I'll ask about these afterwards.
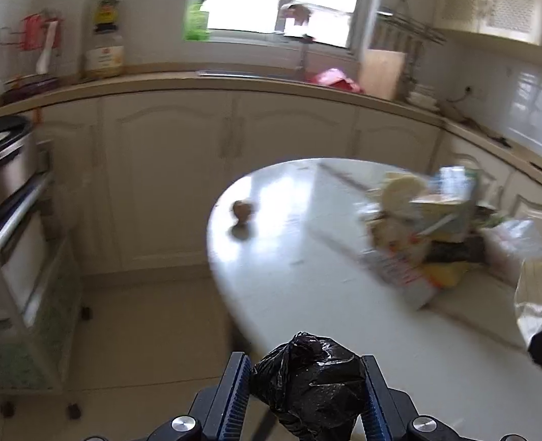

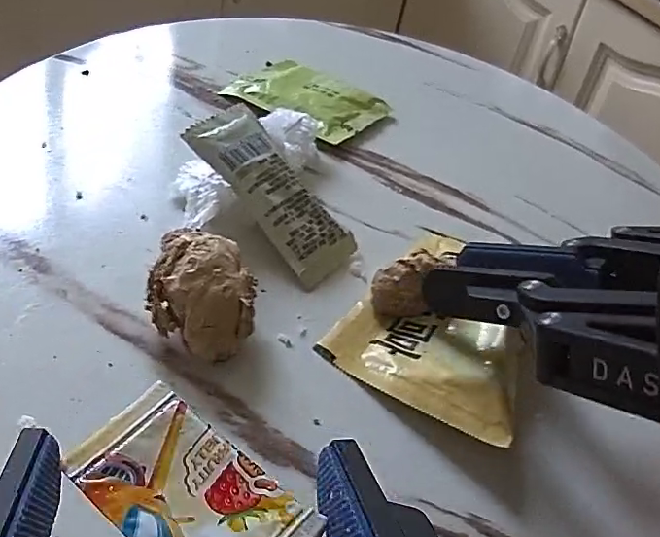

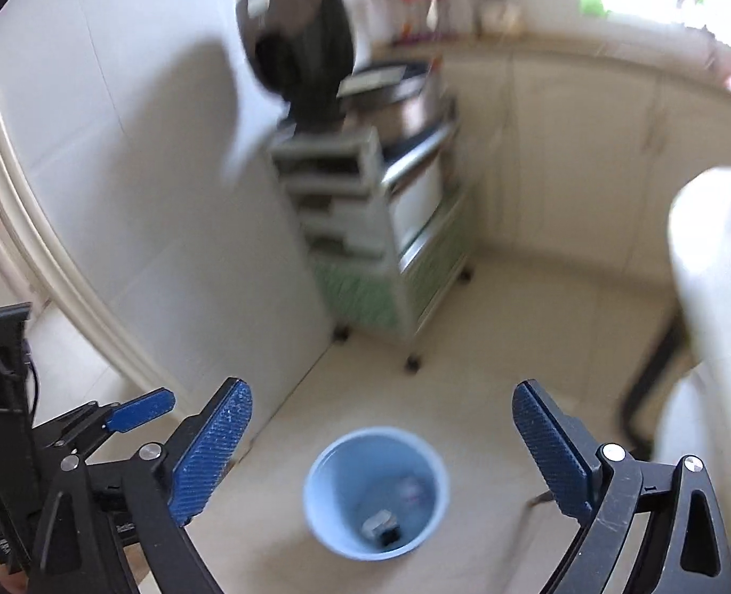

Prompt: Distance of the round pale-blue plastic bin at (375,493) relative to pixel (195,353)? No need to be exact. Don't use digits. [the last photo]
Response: fifty-one centimetres

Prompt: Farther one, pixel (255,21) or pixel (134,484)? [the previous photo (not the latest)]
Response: pixel (255,21)

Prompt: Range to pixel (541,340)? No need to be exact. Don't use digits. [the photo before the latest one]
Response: sixteen centimetres

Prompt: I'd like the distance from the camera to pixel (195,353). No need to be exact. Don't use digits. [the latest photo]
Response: sixty-nine centimetres

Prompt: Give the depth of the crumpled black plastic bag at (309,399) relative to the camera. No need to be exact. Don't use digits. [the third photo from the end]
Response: nine centimetres

